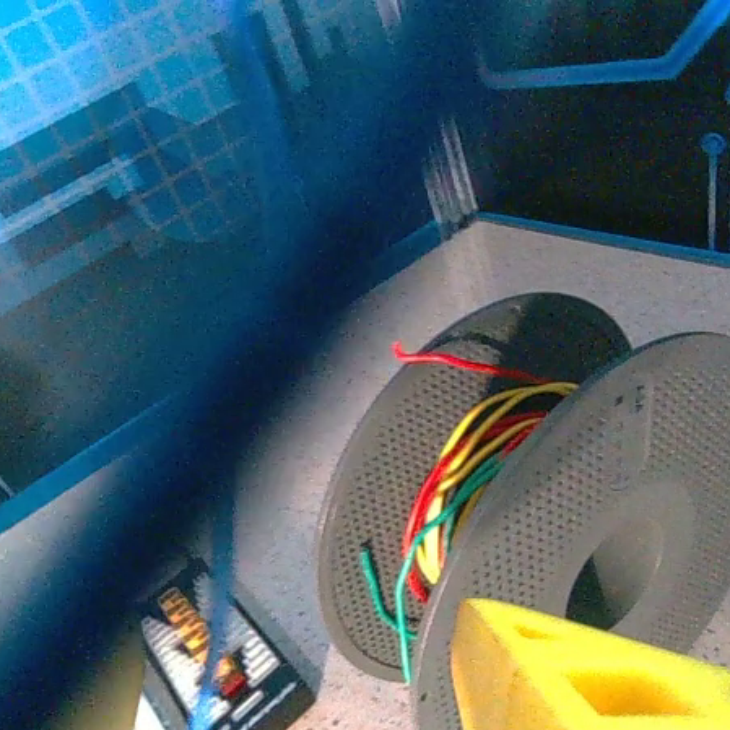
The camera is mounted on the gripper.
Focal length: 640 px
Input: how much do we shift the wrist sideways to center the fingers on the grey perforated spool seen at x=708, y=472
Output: 16.2 cm right
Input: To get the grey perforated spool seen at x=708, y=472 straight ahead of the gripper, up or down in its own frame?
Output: down
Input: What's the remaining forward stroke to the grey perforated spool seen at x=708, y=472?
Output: 14.0 cm
